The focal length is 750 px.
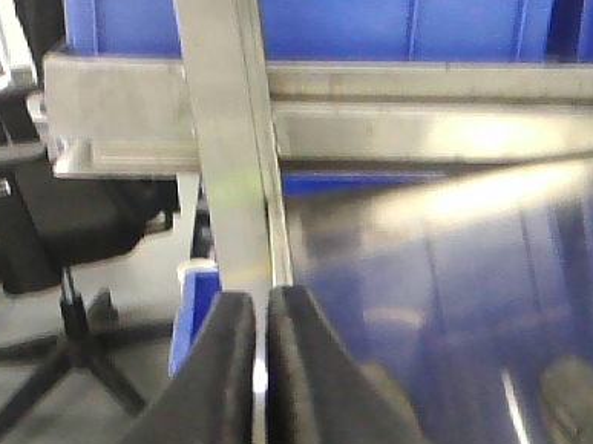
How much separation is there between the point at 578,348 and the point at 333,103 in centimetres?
30.2

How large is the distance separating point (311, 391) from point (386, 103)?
579 millimetres

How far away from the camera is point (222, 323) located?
4.17 inches

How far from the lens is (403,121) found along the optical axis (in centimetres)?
63.4

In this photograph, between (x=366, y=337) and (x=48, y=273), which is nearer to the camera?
(x=366, y=337)

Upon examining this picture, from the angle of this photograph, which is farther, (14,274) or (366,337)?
(14,274)

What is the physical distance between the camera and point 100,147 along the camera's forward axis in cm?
67.7

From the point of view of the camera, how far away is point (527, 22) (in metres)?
0.680

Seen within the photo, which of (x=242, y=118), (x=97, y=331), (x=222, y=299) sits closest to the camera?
(x=222, y=299)

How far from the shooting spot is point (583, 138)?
651 mm

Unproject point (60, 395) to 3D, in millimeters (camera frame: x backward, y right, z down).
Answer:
(-1709, -523, 384)

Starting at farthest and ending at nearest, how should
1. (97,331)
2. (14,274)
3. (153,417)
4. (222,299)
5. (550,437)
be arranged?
1. (97,331)
2. (14,274)
3. (550,437)
4. (222,299)
5. (153,417)

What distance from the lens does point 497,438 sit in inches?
14.26

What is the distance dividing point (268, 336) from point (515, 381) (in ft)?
1.028

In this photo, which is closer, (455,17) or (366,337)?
(366,337)

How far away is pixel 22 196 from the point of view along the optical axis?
1199 mm

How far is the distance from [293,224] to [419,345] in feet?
0.618

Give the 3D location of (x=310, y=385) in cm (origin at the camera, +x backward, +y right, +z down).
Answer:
(-9.0, 0.2, 1.9)

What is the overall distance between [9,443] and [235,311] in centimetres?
164.6

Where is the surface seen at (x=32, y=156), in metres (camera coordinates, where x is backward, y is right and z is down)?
(-1.163, -0.411, -0.101)

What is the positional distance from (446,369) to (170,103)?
348 millimetres

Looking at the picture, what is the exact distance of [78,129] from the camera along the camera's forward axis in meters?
0.652

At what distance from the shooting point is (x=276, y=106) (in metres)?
0.626
